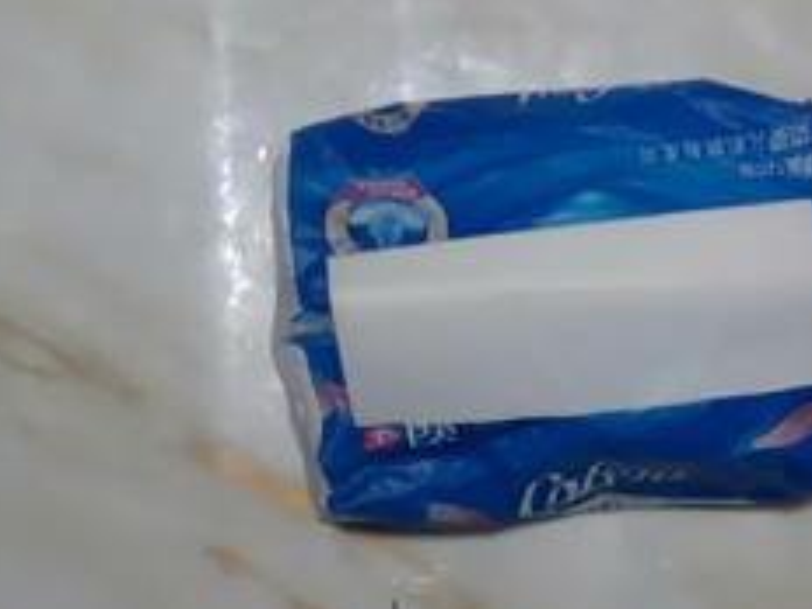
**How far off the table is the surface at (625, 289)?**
5.4 centimeters

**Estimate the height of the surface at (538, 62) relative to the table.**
0.0 centimeters

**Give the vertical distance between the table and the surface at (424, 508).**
2.7 centimeters

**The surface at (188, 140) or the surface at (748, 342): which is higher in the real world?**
The surface at (748, 342)

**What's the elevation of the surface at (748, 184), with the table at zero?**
4.0 centimeters

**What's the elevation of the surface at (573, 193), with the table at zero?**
3.9 centimeters

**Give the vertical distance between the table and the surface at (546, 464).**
3.3 centimeters

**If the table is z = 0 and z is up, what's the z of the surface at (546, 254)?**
5.1 centimeters

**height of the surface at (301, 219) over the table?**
3.8 centimeters

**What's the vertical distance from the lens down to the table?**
42.6 centimeters

